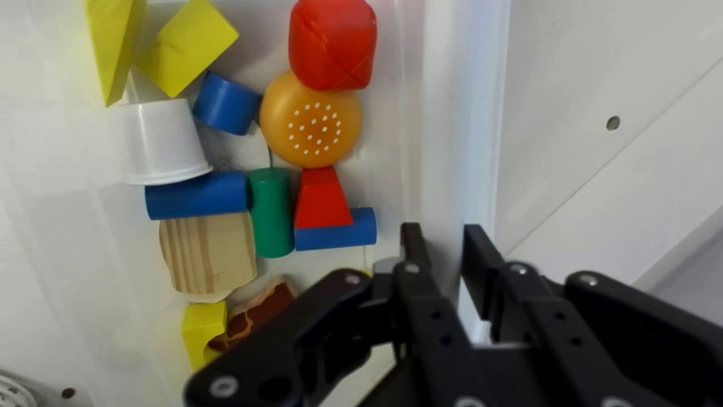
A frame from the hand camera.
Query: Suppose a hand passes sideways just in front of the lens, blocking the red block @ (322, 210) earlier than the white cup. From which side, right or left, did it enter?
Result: right
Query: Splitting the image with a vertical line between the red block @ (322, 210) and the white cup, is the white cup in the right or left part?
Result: left
